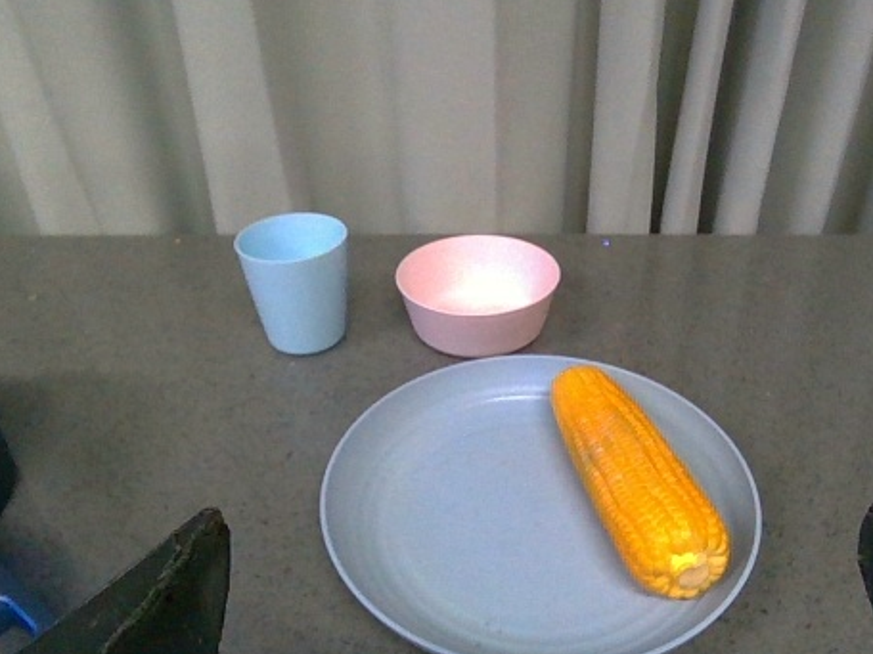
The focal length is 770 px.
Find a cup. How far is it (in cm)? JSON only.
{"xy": [307, 270], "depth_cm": 50.2}
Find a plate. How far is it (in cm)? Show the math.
Location: (464, 532)
Edges: (320, 517), (761, 517)
Span in pixels = 761 - 320 = 441 px
Actual span ≈ 21.8 cm
Depth = focal length × actual span / span in pixels = 770 × 21.8 / 441 = 38.1 cm
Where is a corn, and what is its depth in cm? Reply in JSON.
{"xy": [667, 532], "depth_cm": 34.4}
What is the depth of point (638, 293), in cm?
61.9
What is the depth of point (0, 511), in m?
0.422
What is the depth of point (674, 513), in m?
0.349
